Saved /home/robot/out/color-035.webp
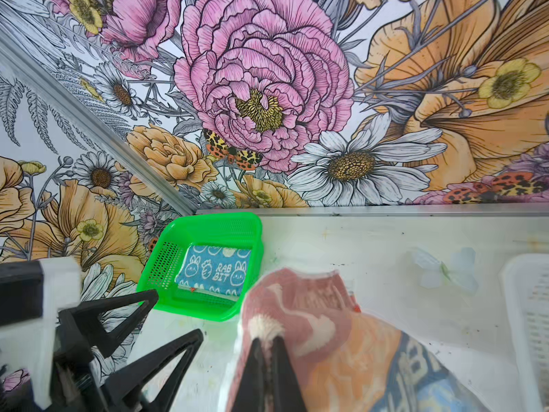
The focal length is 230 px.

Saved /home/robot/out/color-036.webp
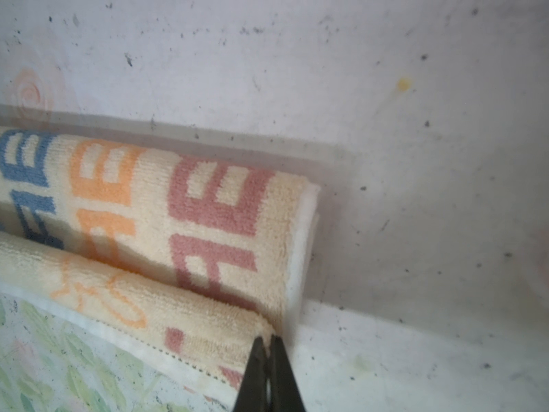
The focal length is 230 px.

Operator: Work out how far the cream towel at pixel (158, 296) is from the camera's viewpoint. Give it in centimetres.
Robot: 9.8 cm
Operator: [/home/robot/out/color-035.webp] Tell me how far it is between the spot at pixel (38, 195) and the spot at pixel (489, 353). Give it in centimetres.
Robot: 95.3 cm
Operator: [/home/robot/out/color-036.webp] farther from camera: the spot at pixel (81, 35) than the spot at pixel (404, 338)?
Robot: yep
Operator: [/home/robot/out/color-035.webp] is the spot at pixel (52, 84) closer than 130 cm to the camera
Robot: yep
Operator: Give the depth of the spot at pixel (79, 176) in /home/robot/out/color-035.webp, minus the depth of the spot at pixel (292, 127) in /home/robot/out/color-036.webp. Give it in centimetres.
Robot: 51.2 cm
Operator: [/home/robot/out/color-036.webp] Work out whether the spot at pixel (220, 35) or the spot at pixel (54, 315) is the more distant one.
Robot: the spot at pixel (54, 315)
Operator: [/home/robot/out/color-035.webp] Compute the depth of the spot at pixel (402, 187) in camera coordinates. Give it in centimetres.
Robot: 53.6 cm
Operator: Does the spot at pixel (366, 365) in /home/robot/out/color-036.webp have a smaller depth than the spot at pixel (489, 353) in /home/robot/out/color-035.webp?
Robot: yep
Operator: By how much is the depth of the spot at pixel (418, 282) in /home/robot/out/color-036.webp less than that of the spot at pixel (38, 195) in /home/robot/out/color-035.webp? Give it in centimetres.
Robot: 44.3 cm
